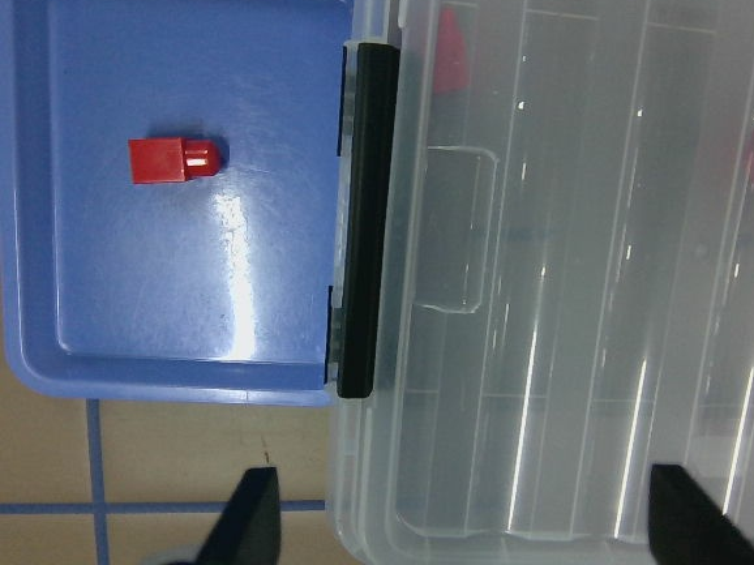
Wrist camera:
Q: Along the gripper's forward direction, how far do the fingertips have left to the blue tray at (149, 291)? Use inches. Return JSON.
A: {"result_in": 12.2}
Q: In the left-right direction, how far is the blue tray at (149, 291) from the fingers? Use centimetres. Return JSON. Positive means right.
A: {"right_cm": -22.4}
